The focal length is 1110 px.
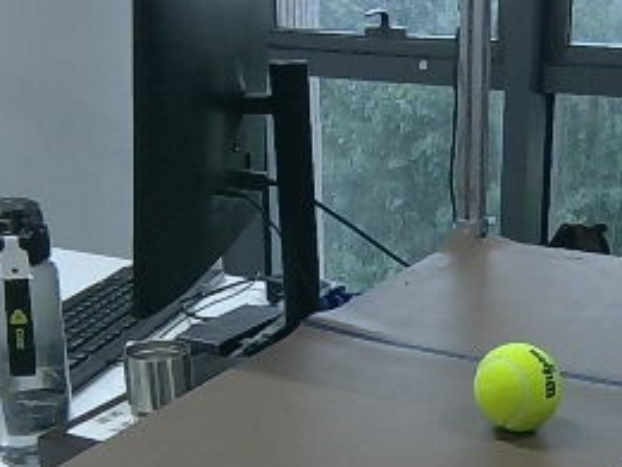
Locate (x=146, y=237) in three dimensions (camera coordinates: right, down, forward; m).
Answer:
(-0.144, 0.004, 1.004)

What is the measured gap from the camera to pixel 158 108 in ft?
3.29

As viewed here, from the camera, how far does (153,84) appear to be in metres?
0.99

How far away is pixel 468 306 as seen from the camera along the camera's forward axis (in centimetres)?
114.5

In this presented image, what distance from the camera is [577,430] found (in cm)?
83.8

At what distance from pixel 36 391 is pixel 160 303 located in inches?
5.31

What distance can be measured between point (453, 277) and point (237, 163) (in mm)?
273

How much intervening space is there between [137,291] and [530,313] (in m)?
0.40

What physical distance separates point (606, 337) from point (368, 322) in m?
0.23

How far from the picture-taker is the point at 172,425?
874 millimetres

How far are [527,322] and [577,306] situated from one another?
80 millimetres

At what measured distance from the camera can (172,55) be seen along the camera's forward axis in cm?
103.2

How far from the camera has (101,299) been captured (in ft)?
4.83

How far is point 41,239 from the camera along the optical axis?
1.01 metres

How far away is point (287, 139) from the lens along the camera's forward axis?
1.23 meters

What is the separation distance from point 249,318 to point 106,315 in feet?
0.58

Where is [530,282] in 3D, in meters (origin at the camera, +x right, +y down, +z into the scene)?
(0.245, 0.054, 1.227)

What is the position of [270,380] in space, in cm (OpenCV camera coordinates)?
(-3.5, 12.7, 95.9)
